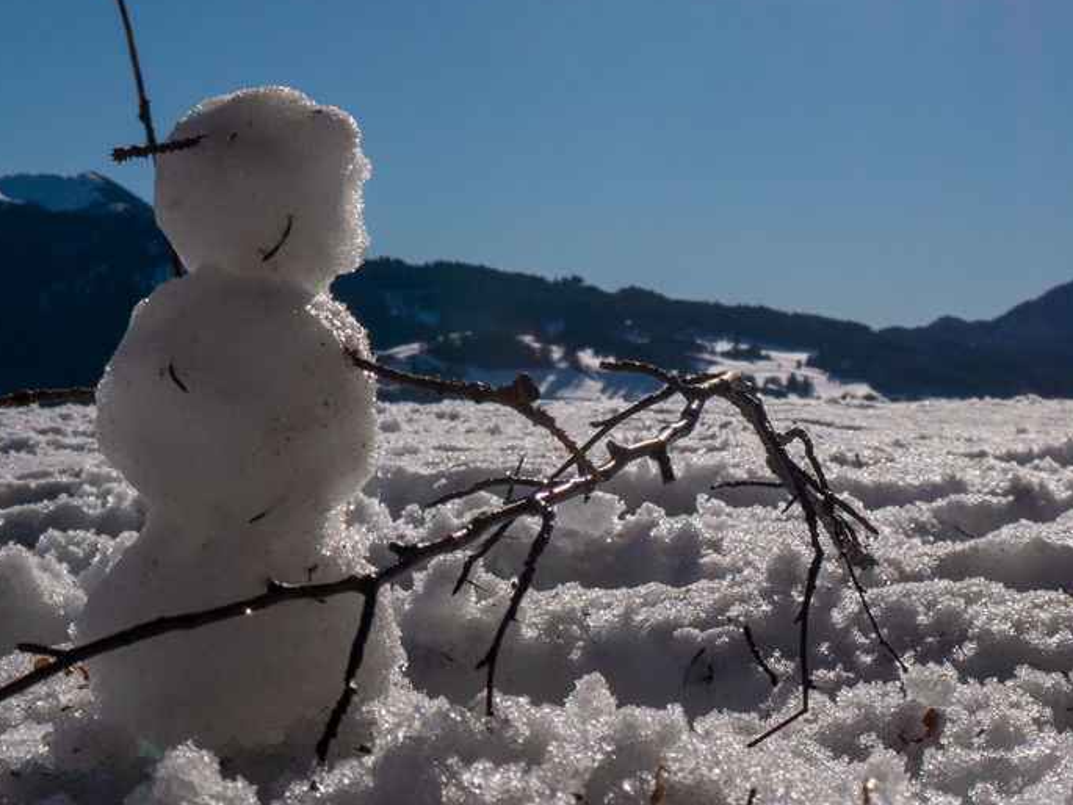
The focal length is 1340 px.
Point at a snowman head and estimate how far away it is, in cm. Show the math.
Location: (265, 188)
Edges: (158, 157), (361, 220)
Apparent size = √((361 − 158)² + (220 − 157)²) = 213 px
True size ≈ 7.2 cm
Depth = focal length × true size ÷ apparent size = 1340 × 7.2 ÷ 213 = 45.3 cm
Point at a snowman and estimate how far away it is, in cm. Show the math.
Location: (245, 436)
Edges: (221, 755), (270, 88)
Apparent size = √((270 − 221)² + (755 − 88)²) = 669 px
True size ≈ 22.4 cm
Depth = focal length × true size ÷ apparent size = 1340 × 22.4 ÷ 669 = 44.9 cm
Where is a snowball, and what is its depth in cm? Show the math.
Location: (238, 403)
Edges: (102, 378), (375, 422)
Apparent size = √((375 − 102)² + (422 − 378)²) = 277 px
True size ≈ 9.2 cm
Depth = focal length × true size ÷ apparent size = 1340 × 9.2 ÷ 277 = 44.5 cm
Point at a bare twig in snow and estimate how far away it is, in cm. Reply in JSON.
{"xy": [30, 398], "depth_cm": 42.8}
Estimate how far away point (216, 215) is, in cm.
45.3
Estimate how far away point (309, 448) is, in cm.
45.3
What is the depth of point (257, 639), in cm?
44.2
